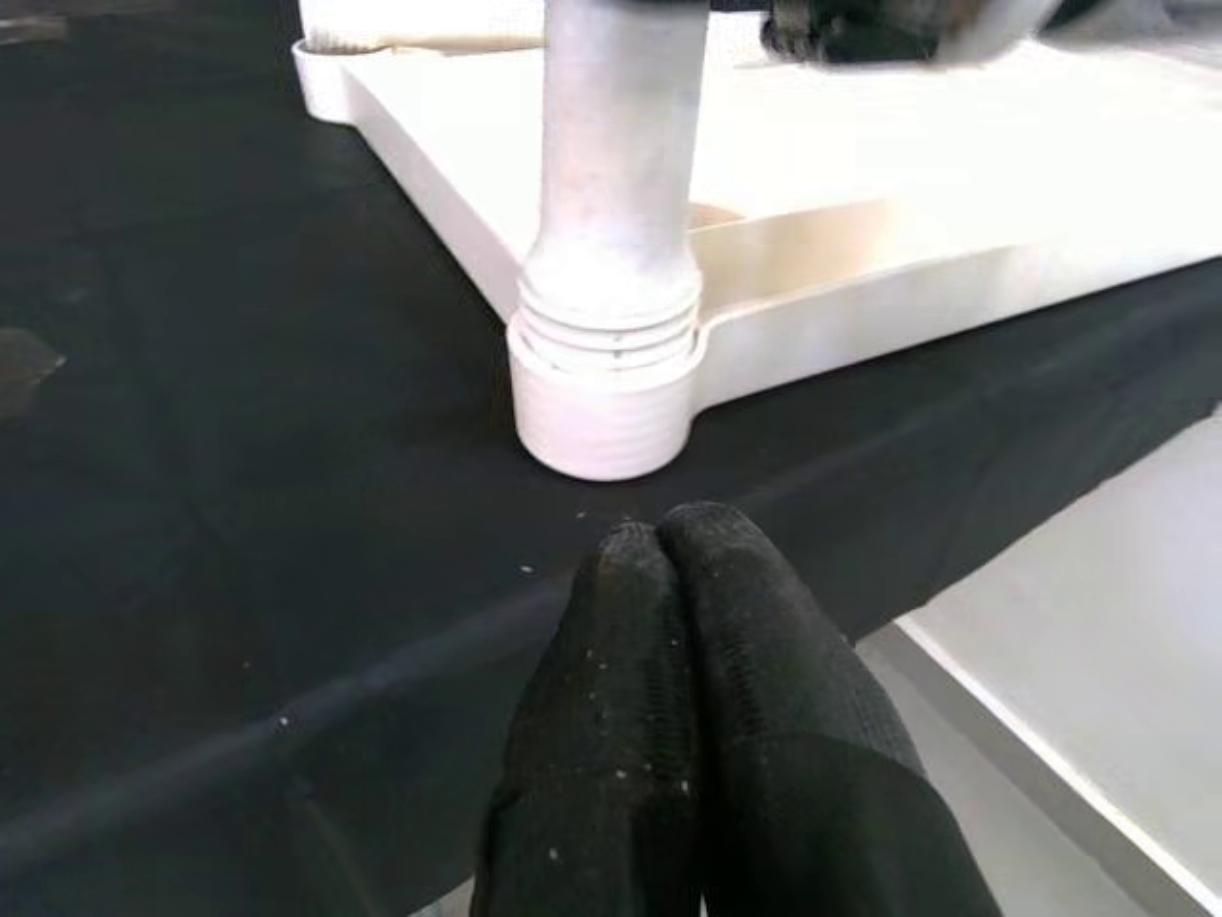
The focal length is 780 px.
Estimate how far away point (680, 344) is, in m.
0.214
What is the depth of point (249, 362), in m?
0.266
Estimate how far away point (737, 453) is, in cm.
24.7
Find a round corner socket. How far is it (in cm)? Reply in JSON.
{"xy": [604, 425], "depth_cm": 21.9}
